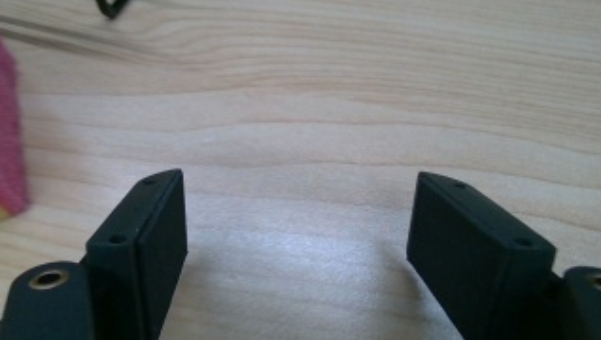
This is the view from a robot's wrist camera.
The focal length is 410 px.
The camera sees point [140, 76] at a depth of 14.2 centimeters.
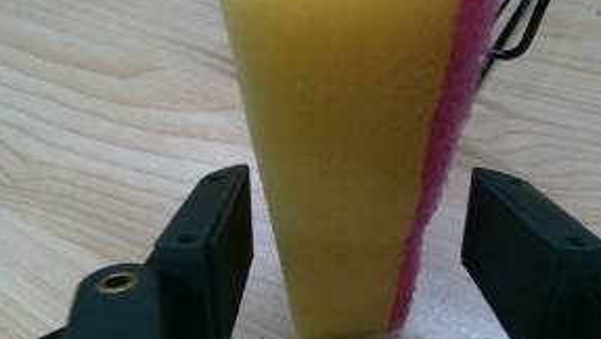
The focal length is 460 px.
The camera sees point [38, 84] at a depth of 20.9 centimeters.
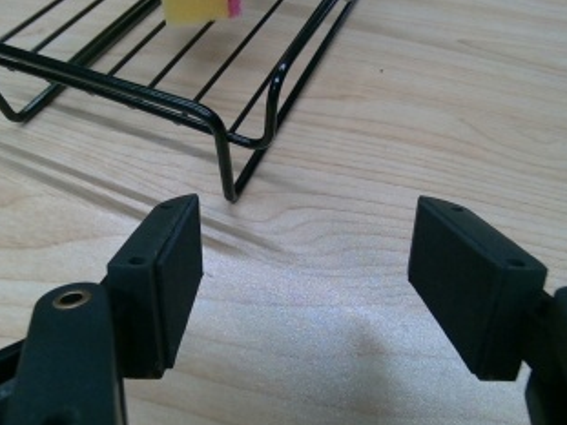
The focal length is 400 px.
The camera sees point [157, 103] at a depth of 11.7 centimeters.
